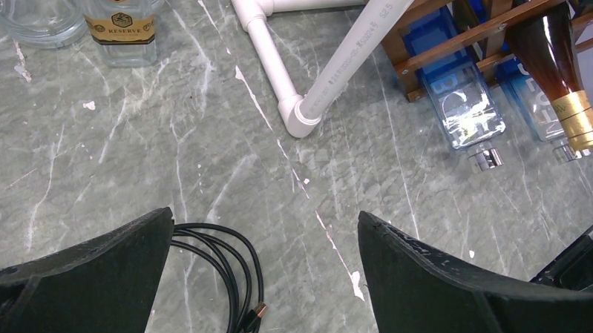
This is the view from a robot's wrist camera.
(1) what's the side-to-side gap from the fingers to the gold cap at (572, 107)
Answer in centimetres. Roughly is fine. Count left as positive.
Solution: -33
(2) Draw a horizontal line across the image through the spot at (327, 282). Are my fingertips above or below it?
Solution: above
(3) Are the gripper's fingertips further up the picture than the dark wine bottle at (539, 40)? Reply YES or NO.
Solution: NO
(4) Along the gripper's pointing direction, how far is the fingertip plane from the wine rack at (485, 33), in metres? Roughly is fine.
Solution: 0.26
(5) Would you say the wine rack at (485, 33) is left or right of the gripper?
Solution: right
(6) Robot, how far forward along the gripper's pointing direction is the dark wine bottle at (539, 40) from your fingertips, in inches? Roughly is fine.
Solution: 10
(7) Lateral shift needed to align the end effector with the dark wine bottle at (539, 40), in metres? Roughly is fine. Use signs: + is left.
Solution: -0.29
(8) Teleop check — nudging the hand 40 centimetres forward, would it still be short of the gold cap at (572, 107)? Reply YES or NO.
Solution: NO
